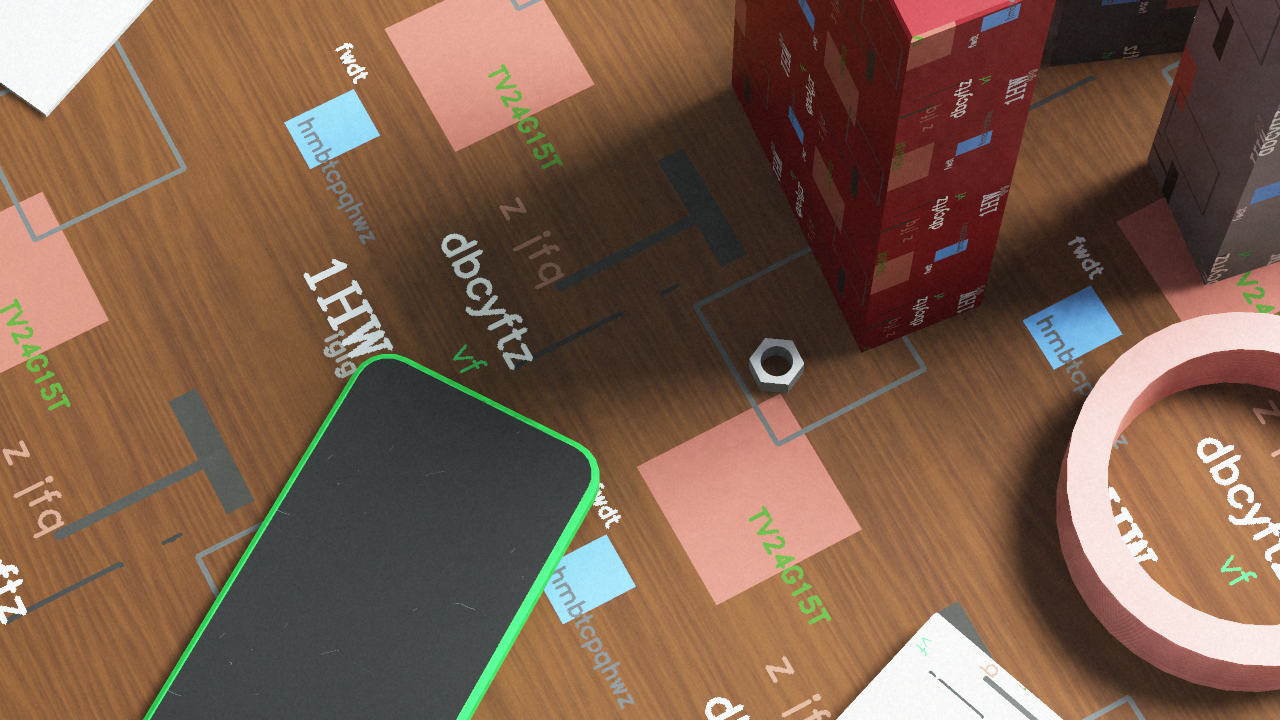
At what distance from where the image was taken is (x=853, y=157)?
76.6 cm

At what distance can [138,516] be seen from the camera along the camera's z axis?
2.712ft

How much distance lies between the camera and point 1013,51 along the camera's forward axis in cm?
70.2

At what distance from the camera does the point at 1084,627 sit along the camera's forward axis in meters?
0.81

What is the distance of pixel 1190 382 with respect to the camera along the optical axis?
834mm

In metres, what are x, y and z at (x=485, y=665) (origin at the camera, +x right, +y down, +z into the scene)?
(-0.040, 0.079, 0.802)

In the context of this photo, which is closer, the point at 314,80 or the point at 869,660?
the point at 869,660

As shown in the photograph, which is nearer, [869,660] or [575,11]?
[869,660]

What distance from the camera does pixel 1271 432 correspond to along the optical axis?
834 millimetres

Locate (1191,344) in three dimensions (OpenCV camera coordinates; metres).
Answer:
(0.145, -0.004, 0.817)

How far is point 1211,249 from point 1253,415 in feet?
0.15

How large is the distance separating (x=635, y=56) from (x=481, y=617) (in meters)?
0.17

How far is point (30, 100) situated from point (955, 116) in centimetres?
28.7

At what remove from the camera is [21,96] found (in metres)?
0.87

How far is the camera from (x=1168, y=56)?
876 mm

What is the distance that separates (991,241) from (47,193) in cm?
26.3

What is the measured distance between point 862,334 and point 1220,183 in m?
0.10

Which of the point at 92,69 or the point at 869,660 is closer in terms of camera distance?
the point at 869,660

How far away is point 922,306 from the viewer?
2.719 ft

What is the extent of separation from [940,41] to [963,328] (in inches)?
6.95

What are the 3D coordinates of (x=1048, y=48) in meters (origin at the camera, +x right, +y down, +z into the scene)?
(0.115, -0.088, 0.871)
